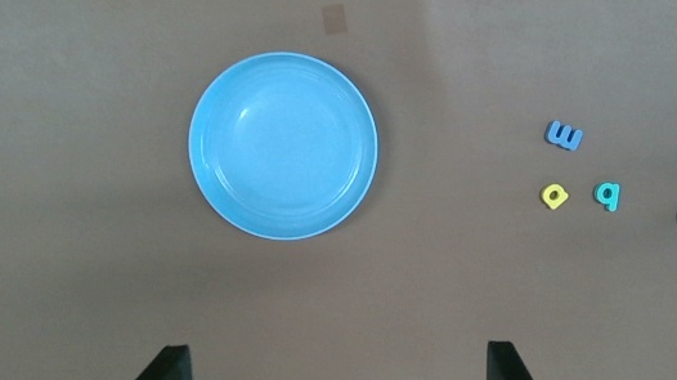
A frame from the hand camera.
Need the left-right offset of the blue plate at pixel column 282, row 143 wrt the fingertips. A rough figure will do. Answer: Left by 9 cm
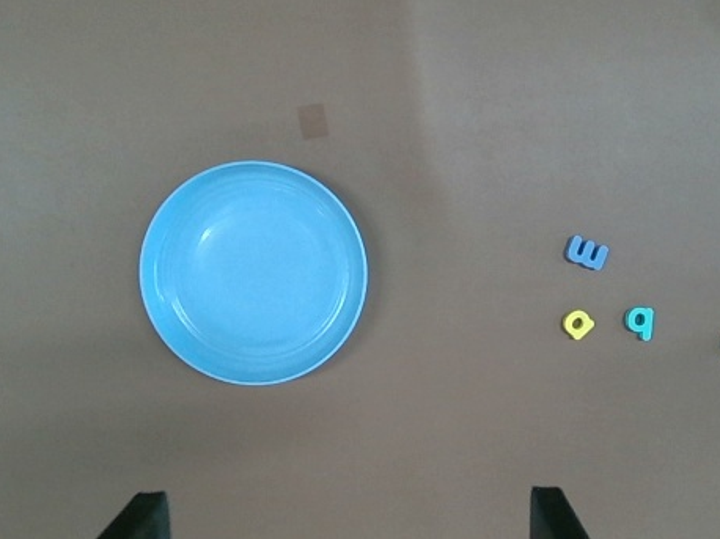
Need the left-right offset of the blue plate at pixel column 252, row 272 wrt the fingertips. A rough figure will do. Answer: Left by 12 cm
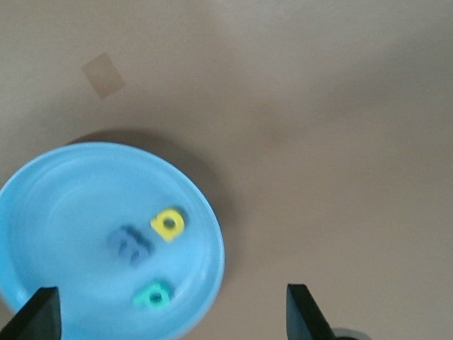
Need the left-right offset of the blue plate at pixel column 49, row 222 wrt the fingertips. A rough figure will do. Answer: Left by 12 cm
